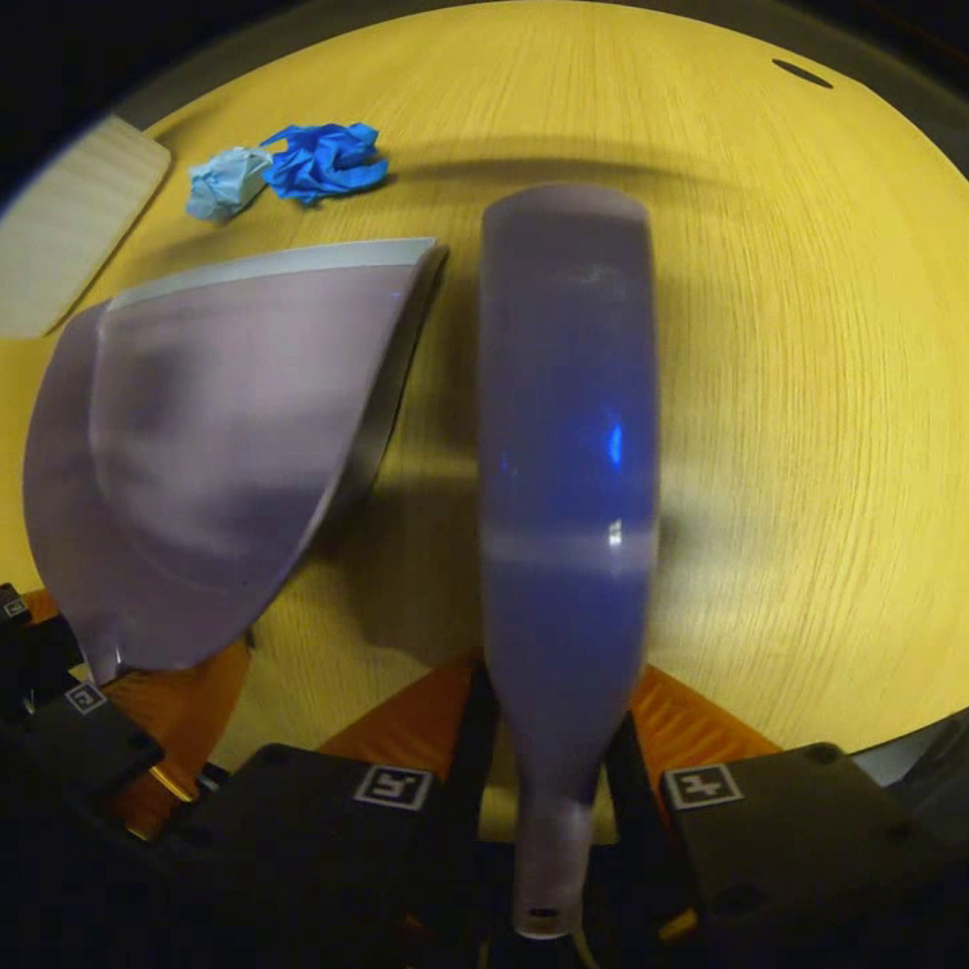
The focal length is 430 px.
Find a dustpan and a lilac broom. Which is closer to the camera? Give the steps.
Dustpan: at (213, 431), depth ≈ 12.3 cm
Lilac broom: at (563, 444), depth ≈ 7.8 cm
Compare the depths: 7.8 < 12.3
Closer to the camera: lilac broom
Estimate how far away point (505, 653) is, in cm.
9.0
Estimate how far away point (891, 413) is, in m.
0.121
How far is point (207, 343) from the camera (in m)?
0.118
